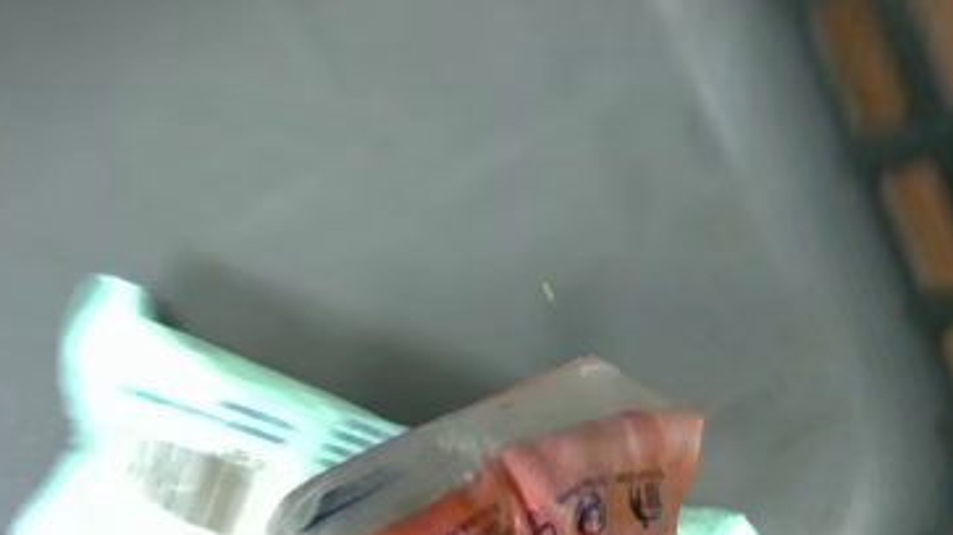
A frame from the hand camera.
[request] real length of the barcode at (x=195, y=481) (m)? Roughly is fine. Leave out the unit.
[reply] 0.02
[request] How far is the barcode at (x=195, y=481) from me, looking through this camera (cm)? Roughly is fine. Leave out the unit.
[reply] 16
